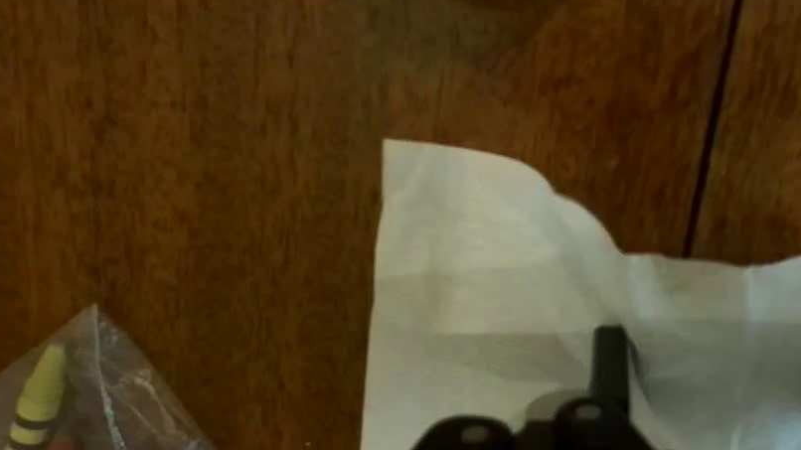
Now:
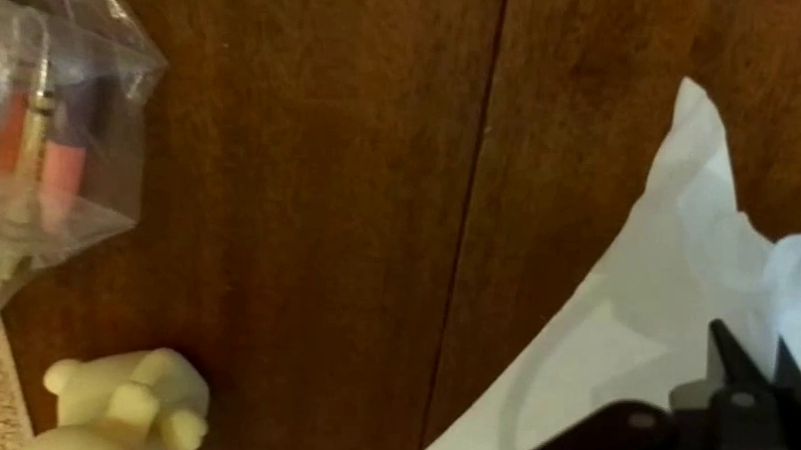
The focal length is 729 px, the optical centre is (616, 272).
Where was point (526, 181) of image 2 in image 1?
out of view
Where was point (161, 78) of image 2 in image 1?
out of view
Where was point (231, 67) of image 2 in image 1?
out of view
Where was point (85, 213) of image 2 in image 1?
out of view
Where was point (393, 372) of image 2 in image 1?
out of view
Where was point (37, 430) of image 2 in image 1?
out of view
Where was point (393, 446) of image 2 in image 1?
out of view
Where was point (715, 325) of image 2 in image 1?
moved
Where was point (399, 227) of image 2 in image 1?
out of view
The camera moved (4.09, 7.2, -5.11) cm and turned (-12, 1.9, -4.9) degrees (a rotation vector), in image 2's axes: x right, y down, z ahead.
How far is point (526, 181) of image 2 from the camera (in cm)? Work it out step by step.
Match in image 1: out of view, so can't triangulate
Depth by eye ≈ 26.5 cm
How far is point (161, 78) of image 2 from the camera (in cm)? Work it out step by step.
Match in image 1: out of view, so can't triangulate
Depth by eye ≈ 24.5 cm
